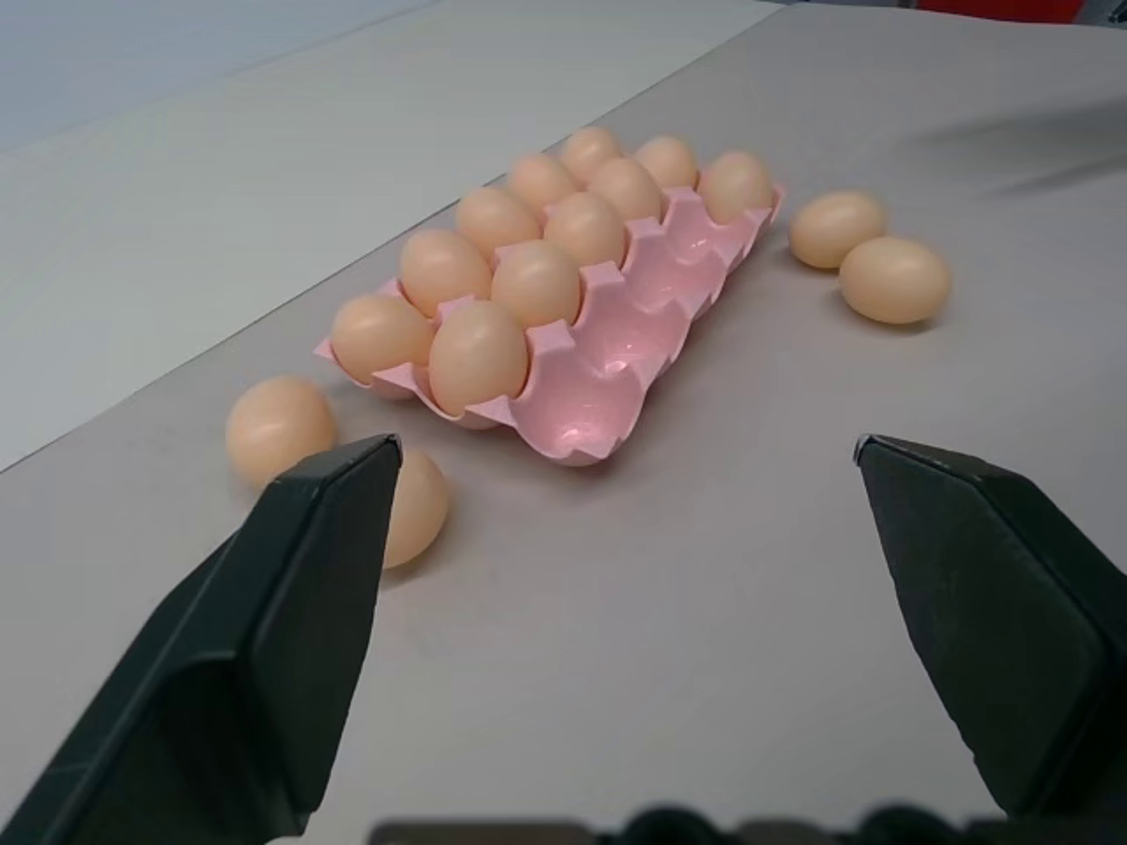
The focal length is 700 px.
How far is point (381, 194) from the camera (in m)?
0.462
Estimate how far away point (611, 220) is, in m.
0.319
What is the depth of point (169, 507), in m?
0.268
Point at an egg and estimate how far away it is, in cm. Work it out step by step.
Location: (279, 423)
Endpoints: (227, 453), (325, 398)
Apparent span = sqrt((325 - 227)^2 + (453 - 398)^2) = 112 px
Real span ≈ 4.1 cm
Depth = focal length * real span / apparent span = 700 * 4.1 / 112 = 25.6 cm
